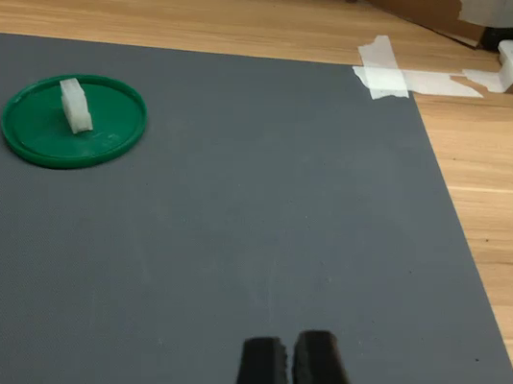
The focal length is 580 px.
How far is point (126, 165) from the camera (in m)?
0.357
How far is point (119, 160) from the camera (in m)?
0.359
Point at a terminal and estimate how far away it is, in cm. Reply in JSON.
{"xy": [74, 106], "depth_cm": 35.6}
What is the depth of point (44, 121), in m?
0.373
